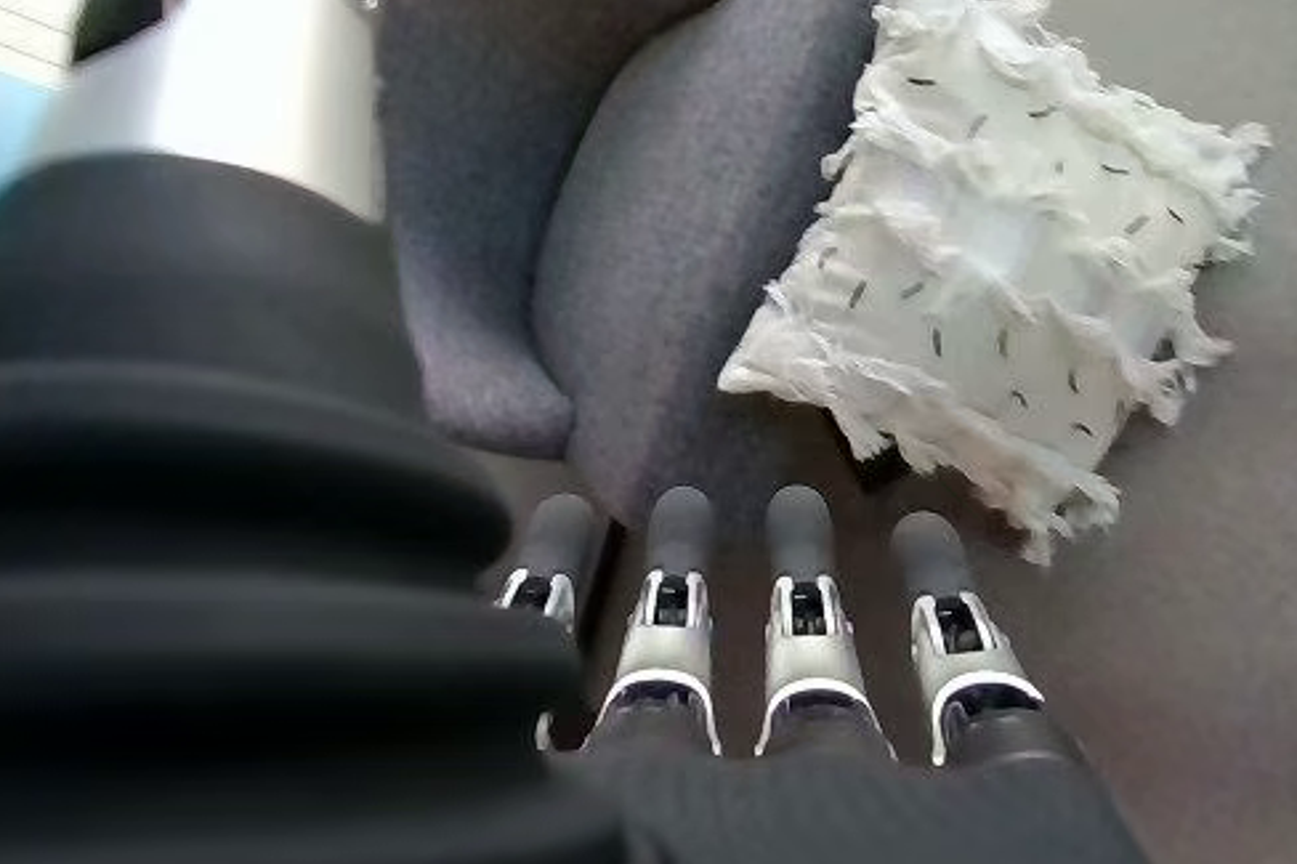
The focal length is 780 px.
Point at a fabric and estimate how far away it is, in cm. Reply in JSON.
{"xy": [979, 304], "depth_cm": 60.8}
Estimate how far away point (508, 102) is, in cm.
109.3
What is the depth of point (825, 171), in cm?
67.8
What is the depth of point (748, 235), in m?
0.70
